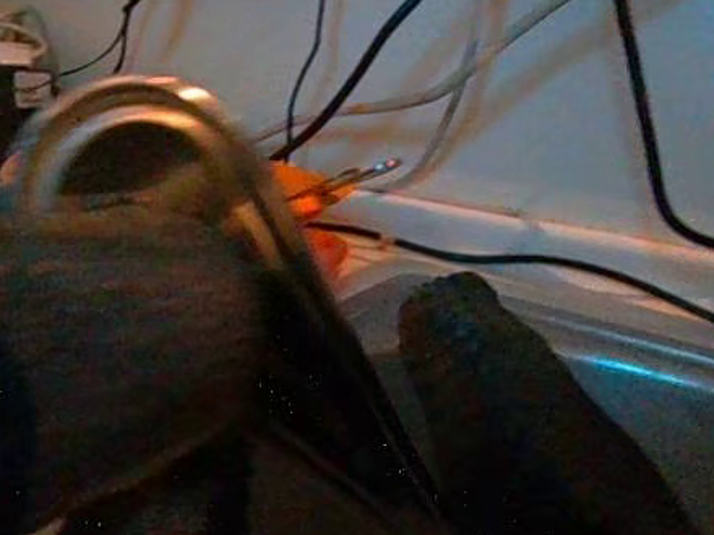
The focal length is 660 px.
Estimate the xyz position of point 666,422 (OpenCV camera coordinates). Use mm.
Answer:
(150, 76, 337)

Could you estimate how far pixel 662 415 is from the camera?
0.337 m

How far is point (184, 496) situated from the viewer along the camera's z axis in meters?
0.064

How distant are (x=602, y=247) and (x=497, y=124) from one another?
0.341 feet

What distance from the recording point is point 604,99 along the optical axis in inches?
15.92

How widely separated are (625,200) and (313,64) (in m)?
0.242

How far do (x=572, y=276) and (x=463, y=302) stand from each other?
0.356 metres

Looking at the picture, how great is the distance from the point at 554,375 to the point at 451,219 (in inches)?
15.63

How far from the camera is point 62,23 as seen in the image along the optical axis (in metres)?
0.658

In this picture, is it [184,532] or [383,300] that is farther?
[383,300]

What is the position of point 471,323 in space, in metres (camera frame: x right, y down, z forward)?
(0.015, 0.007, 0.088)

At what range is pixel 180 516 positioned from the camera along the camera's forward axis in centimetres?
6.3

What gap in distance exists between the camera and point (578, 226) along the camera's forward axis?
437 millimetres

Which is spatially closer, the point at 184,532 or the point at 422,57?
the point at 184,532

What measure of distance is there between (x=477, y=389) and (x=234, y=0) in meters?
0.524

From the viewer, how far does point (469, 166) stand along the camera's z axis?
0.461 meters

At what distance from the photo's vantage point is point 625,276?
412 mm

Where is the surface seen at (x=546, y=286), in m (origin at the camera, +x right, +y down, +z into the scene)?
(0.119, 0.012, 0.428)

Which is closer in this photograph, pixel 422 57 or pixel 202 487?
pixel 202 487

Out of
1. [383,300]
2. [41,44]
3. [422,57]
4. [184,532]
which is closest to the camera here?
[184,532]

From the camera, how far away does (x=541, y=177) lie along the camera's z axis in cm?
43.9

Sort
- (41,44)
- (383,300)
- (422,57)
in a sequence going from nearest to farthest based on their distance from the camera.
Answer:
(383,300) < (422,57) < (41,44)

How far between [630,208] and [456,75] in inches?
5.49
